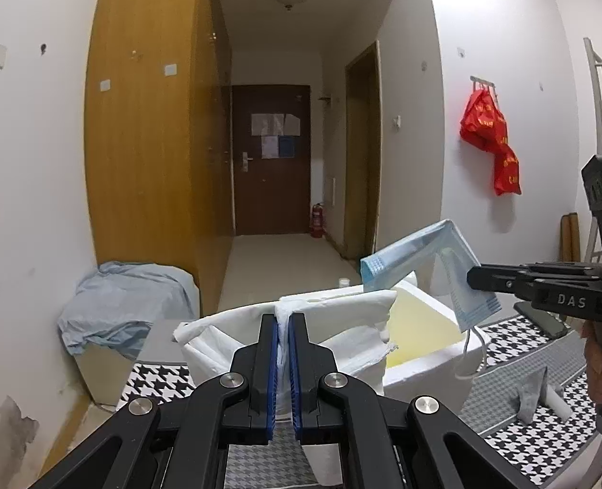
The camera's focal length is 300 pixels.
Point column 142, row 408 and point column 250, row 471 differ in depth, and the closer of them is point column 142, row 408.
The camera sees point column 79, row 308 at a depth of 0.97 m.
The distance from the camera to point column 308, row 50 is 3.36 m.
